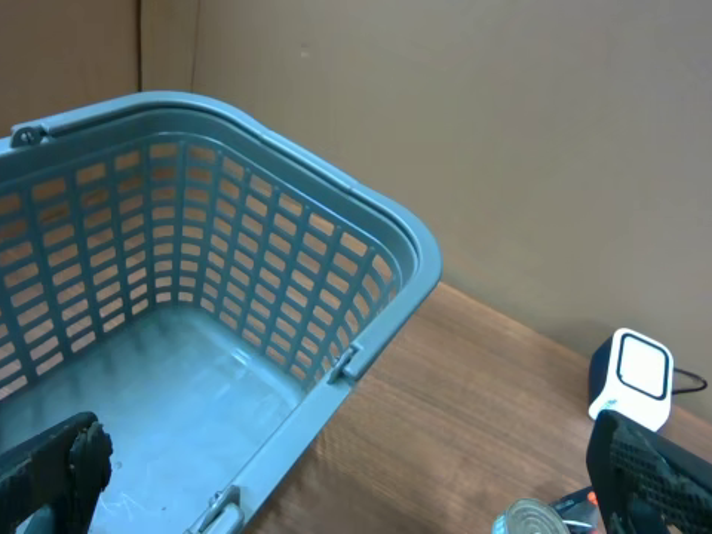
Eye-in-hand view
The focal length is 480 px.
Given the scanner seen at 634,373 and the basket seen at 246,252, return the one farther from the camera.
=> The scanner is deeper.
Length of the straight line joining the basket seen at 246,252 and the scanner seen at 634,373? I need it in m.
=> Estimated: 0.540 m.
depth of the spot at 27,436
I need it in m.
=> The camera is 0.422 m from the spot at 27,436.
Looking at this photo, would you say the spot at 653,248 is nearer to the camera than the spot at 227,493? Answer yes or no.
=> no
